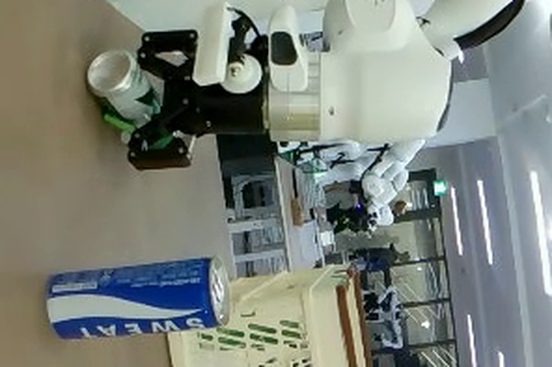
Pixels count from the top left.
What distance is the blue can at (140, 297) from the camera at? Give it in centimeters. 45.9
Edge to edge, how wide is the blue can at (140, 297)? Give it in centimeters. 5.1
